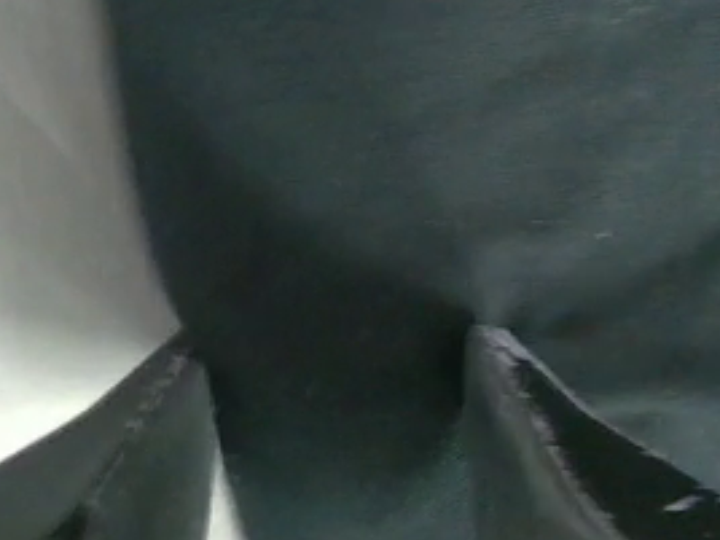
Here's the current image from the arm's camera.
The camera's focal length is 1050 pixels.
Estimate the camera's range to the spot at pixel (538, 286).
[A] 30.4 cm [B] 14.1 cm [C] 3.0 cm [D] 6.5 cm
[B] 14.1 cm
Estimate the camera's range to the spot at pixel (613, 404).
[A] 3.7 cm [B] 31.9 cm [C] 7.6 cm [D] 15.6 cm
[D] 15.6 cm
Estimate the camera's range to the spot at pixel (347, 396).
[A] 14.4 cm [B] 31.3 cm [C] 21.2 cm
[A] 14.4 cm
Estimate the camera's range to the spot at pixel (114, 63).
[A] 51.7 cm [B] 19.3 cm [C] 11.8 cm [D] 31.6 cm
[C] 11.8 cm
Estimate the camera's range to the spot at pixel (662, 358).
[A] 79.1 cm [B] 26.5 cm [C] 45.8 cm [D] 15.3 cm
[D] 15.3 cm
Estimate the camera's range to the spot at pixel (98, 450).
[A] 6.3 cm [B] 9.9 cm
[B] 9.9 cm
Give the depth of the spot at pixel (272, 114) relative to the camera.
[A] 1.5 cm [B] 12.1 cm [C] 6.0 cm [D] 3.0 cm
[B] 12.1 cm
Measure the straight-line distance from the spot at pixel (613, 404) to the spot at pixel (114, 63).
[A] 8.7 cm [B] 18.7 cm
[A] 8.7 cm
